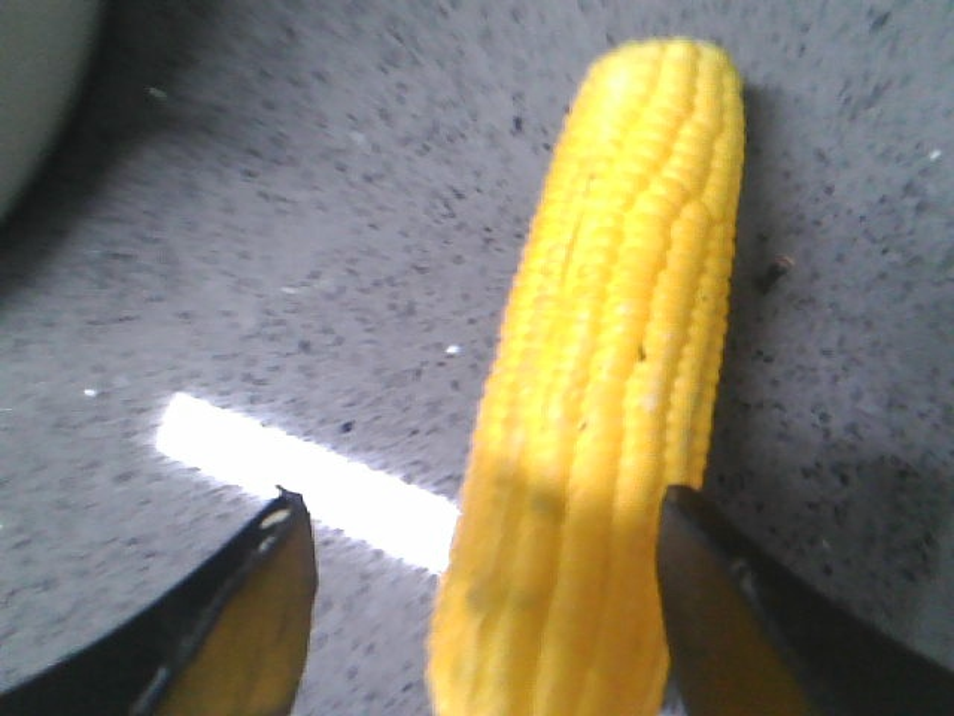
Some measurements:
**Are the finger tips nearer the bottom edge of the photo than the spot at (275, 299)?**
Yep

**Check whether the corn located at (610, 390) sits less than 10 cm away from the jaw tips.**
Yep

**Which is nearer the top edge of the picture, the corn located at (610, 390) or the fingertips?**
The corn located at (610, 390)

